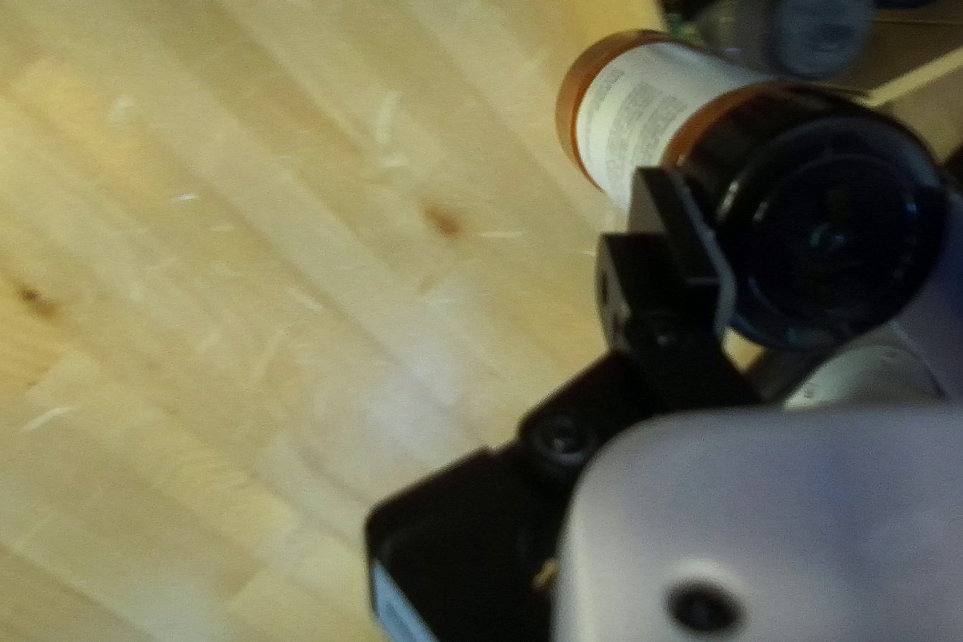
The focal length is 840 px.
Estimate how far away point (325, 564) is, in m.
0.415
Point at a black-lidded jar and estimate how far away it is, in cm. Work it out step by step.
Location: (774, 13)
Edges: (675, 22), (872, 14)
Apparent span = √((872 − 675)² + (22 − 14)²) = 197 px
True span ≈ 7.0 cm
Depth = focal length × true span ÷ apparent span = 840 × 7.0 ÷ 197 = 29.8 cm
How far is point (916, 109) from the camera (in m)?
0.471
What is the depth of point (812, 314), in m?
0.148
